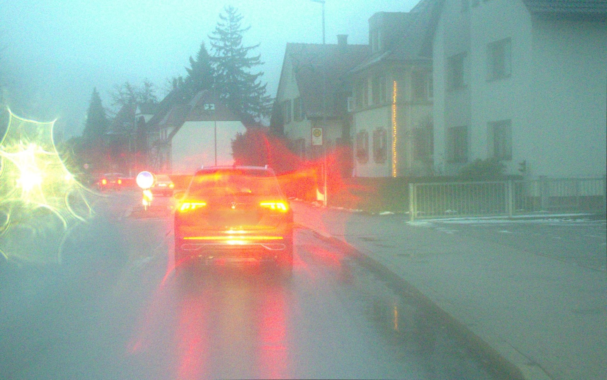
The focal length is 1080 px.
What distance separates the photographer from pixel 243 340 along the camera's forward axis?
15474mm

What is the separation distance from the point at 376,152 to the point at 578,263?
40669 mm

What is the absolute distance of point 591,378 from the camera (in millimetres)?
7577

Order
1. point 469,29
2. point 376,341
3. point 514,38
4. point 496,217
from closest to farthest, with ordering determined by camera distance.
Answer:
point 376,341 → point 496,217 → point 514,38 → point 469,29

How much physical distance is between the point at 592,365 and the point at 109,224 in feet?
105

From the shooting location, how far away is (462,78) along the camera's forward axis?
43.5 m

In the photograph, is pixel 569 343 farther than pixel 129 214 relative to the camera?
No

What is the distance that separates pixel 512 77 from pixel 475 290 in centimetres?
2616

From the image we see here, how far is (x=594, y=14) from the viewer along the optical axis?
35.0 m

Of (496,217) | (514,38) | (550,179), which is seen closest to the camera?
(496,217)

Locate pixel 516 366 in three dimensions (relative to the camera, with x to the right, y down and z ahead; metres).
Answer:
(1.62, 1.34, 8.13)

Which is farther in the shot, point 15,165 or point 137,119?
point 15,165

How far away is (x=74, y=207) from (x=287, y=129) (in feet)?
123

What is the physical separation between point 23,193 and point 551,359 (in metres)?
49.6

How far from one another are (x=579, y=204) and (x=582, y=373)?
2844 centimetres

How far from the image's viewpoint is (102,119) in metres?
38.6

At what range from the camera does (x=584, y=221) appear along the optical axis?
29.9 metres

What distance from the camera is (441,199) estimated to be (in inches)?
1374

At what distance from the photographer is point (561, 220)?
1179 inches

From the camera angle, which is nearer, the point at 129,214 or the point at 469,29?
the point at 129,214

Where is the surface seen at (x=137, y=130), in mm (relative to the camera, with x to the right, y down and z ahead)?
(-5871, -1963, 38751)

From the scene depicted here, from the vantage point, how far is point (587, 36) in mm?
35176

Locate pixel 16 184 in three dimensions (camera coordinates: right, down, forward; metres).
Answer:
(-14.47, -0.08, 54.97)
